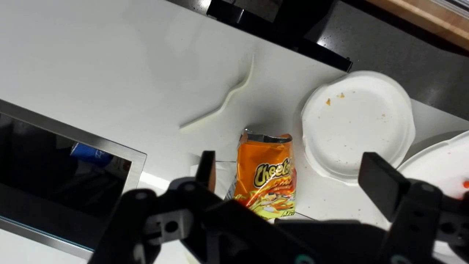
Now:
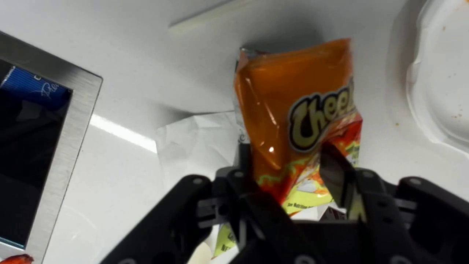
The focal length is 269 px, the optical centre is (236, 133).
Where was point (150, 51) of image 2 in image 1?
[170, 139]
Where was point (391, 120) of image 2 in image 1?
[301, 165]
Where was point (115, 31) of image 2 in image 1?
[153, 131]
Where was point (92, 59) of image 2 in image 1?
[142, 145]
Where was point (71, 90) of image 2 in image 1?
[131, 161]
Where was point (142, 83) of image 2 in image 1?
[167, 155]
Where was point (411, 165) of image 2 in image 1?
[318, 189]
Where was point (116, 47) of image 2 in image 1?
[153, 139]
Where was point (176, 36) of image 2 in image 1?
[183, 131]
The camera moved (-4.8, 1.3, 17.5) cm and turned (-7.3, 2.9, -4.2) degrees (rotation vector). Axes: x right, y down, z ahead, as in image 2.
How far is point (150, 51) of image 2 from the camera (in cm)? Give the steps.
In image 1: (170, 139)
Lens distortion: small
Corrected for the turn = (170, 139) rotated by (7.3, -2.9, 4.2) degrees = (156, 99)
Shift in y = 99 - 51 = 48 px
Pixels from centre = 99 - 133 = -34 px
Depth = (focal length * move down - pixels from centre * move ahead) / shift = (269 * 1.3 - (-34) * 17.5) / 48 = (349.7 - (-595)) / 48 = 944.7 / 48 = 19.7 cm
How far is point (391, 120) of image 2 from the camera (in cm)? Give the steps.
In image 1: (301, 165)
Lens distortion: small
Corrected for the turn = (301, 165) rotated by (7.3, -2.9, 4.2) degrees = (285, 135)
Shift in x = 285 - 391 = -106 px
Pixels from centre = 285 - 236 = 49 px
Depth = (focal length * move right - pixels from centre * move ahead) / shift = (269 * (-4.8) - 49 * 17.5) / (-106) = (-1291.2 - 857.5) / (-106) = -2148.7 / (-106) = 20.3 cm
